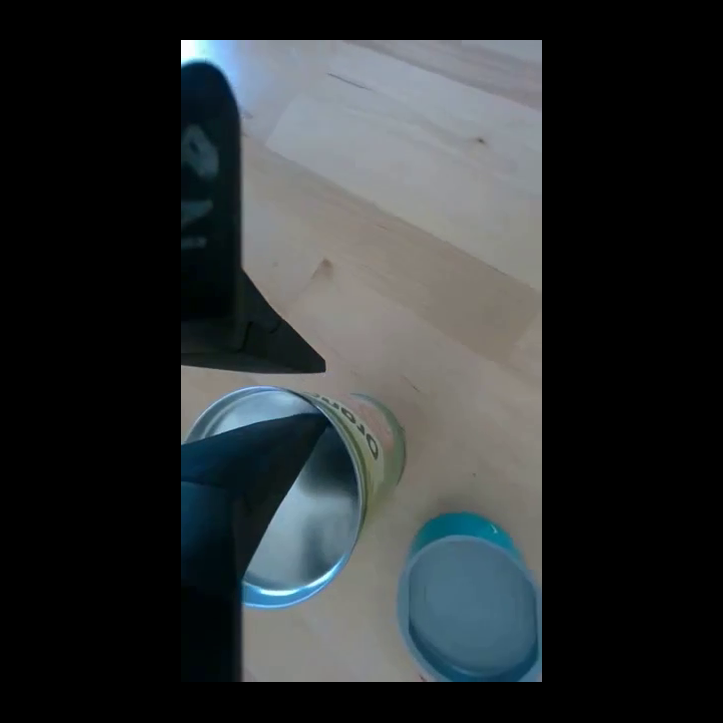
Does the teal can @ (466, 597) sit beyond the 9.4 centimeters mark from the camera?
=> Yes
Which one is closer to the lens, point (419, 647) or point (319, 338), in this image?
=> Should be point (419, 647).
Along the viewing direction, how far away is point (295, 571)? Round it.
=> 11 centimeters.
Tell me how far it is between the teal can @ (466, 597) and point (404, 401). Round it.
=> Best guess: 10 centimeters.
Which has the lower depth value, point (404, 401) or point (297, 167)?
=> The nearer one is point (404, 401).
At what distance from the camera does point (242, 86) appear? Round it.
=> Maybe 25 centimeters.
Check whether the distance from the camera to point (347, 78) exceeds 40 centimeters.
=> No
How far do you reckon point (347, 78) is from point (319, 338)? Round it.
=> ~18 centimeters
